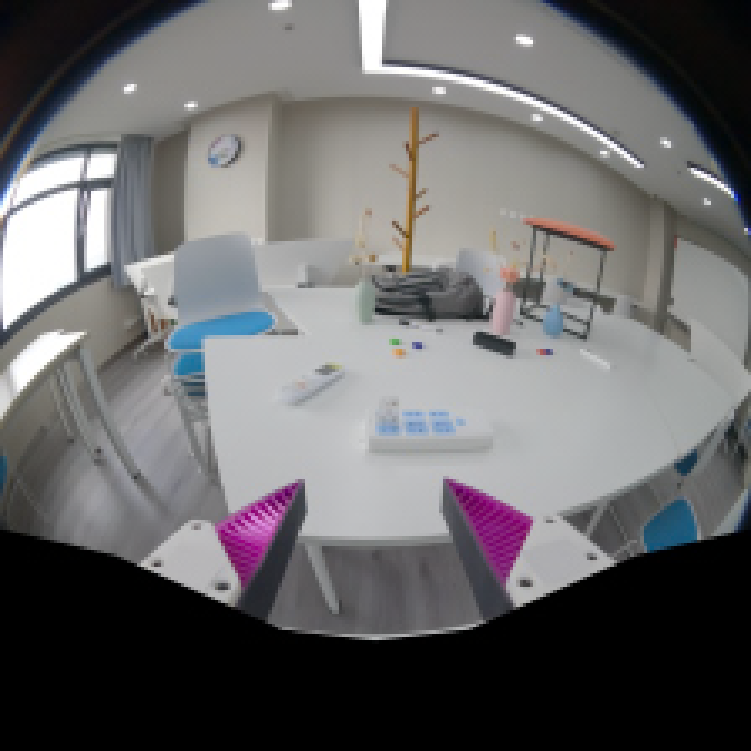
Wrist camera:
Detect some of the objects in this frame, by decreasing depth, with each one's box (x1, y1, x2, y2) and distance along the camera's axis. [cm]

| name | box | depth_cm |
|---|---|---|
| round wall clock | [208, 134, 241, 168] | 184.0 |
| wooden coat rack | [389, 107, 439, 272] | 136.4 |
| blue and gray chair | [164, 235, 275, 476] | 115.1 |
| gray backpack | [372, 268, 486, 322] | 103.0 |
| blue vase | [543, 305, 563, 339] | 99.3 |
| pink vase | [489, 288, 516, 335] | 94.3 |
| green vase | [355, 278, 376, 322] | 93.7 |
| white remote control | [278, 362, 345, 406] | 63.1 |
| white power strip | [369, 399, 493, 453] | 46.7 |

